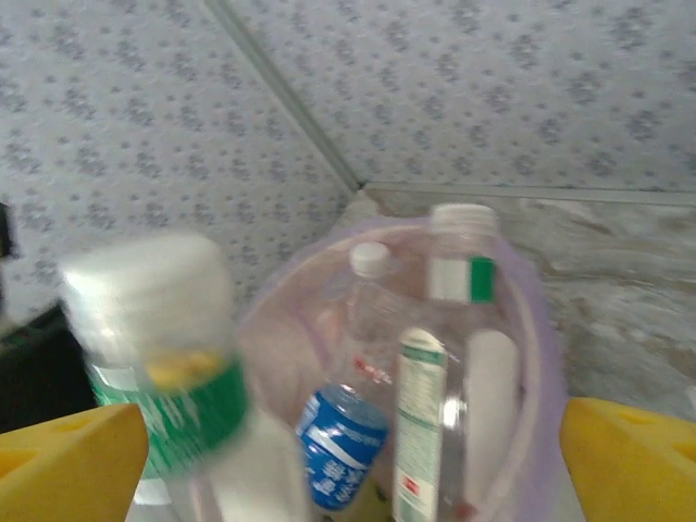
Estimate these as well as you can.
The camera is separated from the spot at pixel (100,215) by 69 cm.
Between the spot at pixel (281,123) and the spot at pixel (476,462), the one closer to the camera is the spot at pixel (476,462).
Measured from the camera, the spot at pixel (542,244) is 62 cm away.
